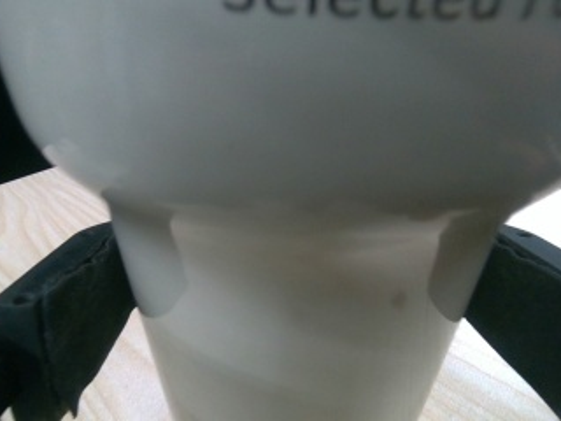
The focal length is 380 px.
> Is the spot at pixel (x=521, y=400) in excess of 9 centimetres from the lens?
yep
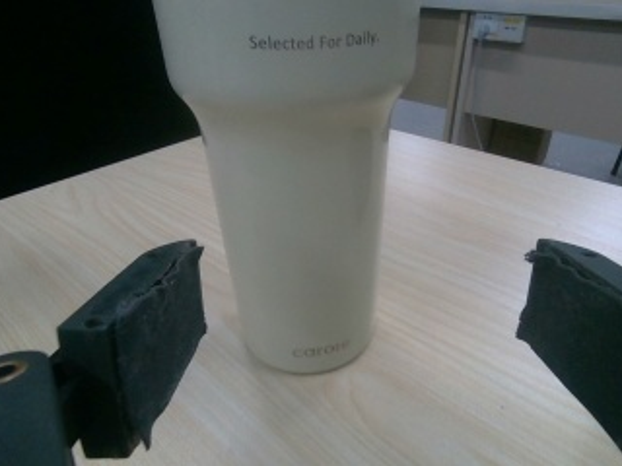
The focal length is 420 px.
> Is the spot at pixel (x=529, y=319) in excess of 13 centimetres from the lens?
nope
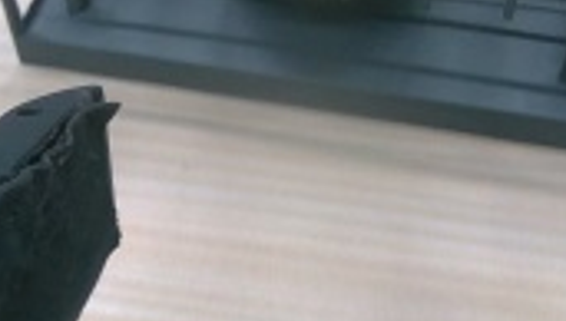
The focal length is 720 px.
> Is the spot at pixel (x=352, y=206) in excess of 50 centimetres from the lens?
nope
